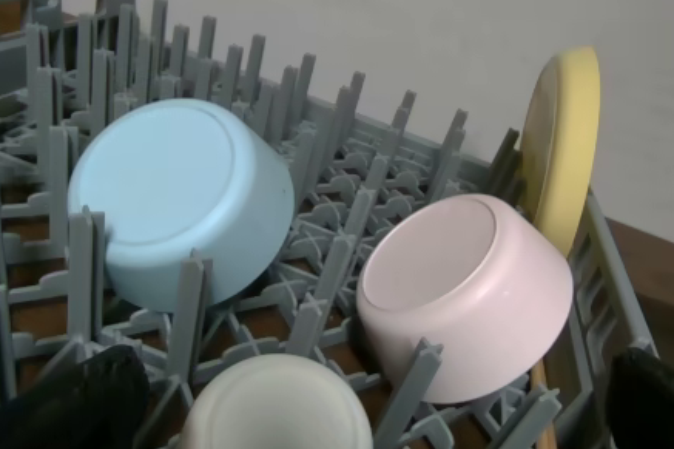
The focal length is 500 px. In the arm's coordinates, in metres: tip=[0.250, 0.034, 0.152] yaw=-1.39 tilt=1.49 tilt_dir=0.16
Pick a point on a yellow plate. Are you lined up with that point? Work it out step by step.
Yellow plate: at (562, 116)
Going straight down, the gripper lands: below the picture
Gap right in the picture ~ 0.124 m
Gap up in the picture ~ 0.226 m
Picture right, in the arm's axes = (cos(yaw), sin(yaw)) = (cos(-1.39), sin(-1.39)) = (0.180, -0.984)
Picture up, in the arm's axes = (-sin(yaw), cos(yaw)) = (0.984, 0.180)
Move = gap right * picture right + gap up * picture up = 0.124 * (0.180, -0.984) + 0.226 * (0.984, 0.180) = (0.245, -0.081) m
Goal = tip + move = (0.250, 0.034) + (0.245, -0.081) = (0.495, -0.047) m
Distance to move = sqrt(0.245**2 + (-0.081)**2) = 0.258 m
Lined up (within 0.02 m)? 0.258 >= 0.02, so no
